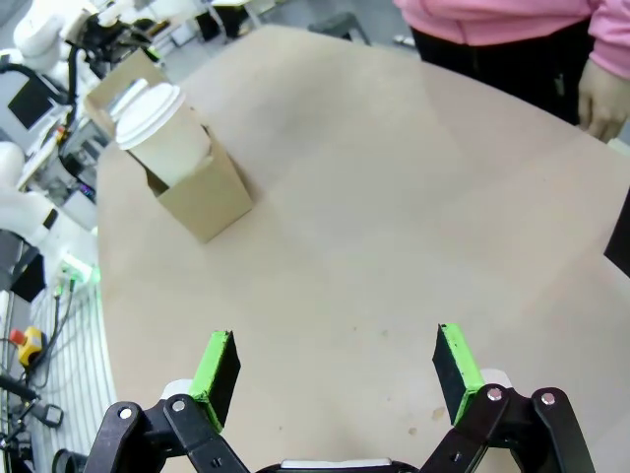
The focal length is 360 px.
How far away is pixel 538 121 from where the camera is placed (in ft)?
1.086

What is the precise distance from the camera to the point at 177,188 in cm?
37.3

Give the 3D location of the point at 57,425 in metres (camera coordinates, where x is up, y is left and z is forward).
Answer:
(-0.379, 0.543, 0.544)

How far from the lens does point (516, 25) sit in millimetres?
343

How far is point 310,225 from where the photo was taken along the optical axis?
38.0cm

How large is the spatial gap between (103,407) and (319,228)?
1.744 feet

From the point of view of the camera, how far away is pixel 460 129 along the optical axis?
0.369m

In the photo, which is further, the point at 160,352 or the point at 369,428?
the point at 160,352

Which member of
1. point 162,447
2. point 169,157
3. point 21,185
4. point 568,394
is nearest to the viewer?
point 162,447

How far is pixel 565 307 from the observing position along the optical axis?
0.742ft

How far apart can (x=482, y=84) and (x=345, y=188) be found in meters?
0.236

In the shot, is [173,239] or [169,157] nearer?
[169,157]

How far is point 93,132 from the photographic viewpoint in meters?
1.797

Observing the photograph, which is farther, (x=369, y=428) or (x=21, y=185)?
(x=21, y=185)

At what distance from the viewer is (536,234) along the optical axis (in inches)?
10.60

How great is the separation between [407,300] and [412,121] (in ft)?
0.761

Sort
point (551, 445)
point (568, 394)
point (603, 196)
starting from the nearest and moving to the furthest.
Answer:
point (551, 445)
point (568, 394)
point (603, 196)

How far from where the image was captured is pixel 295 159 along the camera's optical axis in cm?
45.5

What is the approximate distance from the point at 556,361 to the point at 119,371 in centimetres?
45.1

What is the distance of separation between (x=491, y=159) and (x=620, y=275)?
0.175 m

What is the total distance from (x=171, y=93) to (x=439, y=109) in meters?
0.308

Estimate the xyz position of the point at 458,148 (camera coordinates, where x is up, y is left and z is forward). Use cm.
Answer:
(10.4, -15.4, 35.6)

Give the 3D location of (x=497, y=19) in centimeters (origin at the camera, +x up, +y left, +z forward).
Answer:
(28.5, -23.0, 34.7)
